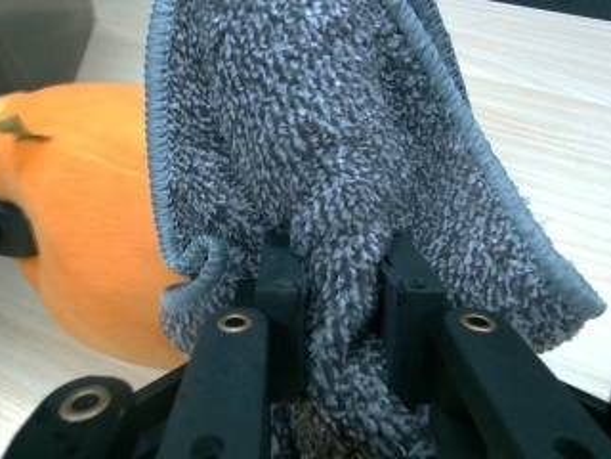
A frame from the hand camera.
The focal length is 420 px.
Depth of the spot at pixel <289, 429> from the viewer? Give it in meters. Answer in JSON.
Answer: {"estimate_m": 0.082}
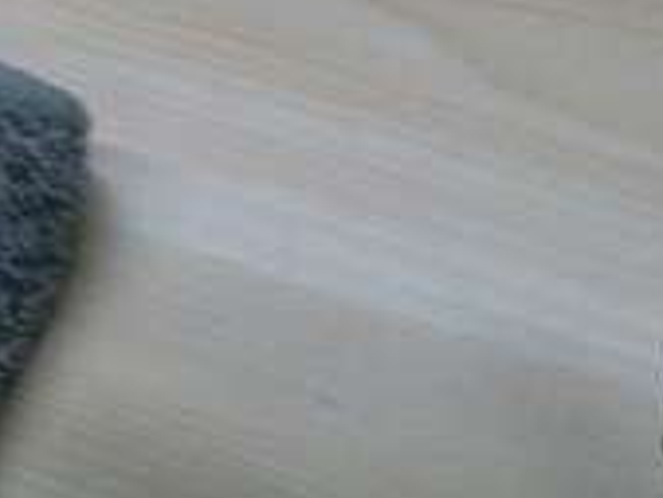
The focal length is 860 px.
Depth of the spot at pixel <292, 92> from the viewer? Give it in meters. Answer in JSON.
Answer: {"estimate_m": 0.163}
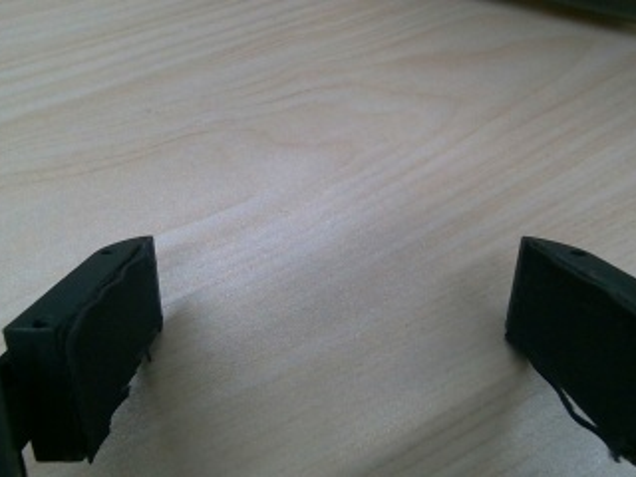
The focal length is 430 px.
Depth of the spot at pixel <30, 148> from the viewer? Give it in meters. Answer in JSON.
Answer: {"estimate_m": 0.127}
